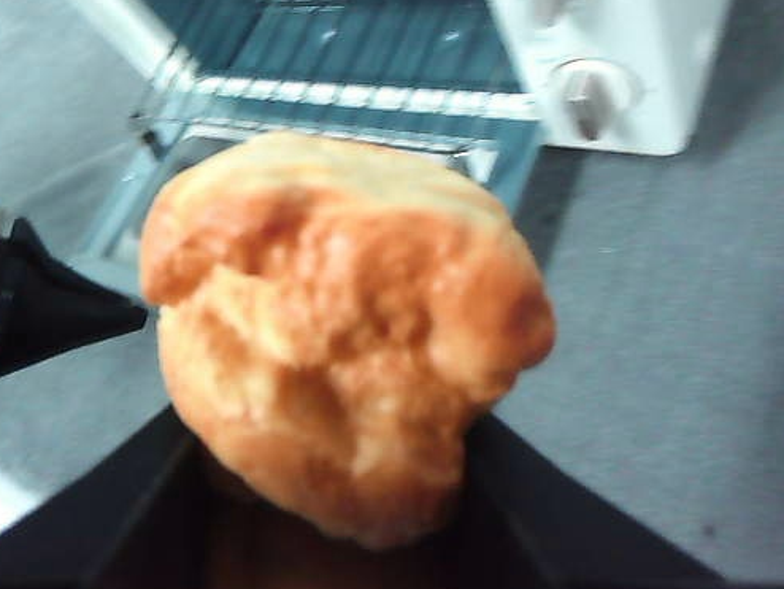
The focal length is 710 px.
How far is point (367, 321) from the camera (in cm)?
7.9
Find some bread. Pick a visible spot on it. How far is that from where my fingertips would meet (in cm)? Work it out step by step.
Where the fingertips would meet: pixel (324, 388), depth: about 12.3 cm
Bread: pixel (346, 332), depth: about 7.8 cm
Forward = object depth - fingertip depth = 7.8 - 12.3 = -4.5 cm
Right of the fingertips: about 0.2 cm
Down from the fingertips: about -1.7 cm
Straight-line distance = sqrt(forward^2 + right^2 + down^2) = sqrt((-4.5)^2 + 0.2^2 + (-1.7)^2) = 4.8 cm
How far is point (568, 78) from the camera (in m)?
0.322
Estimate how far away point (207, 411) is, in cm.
8.0
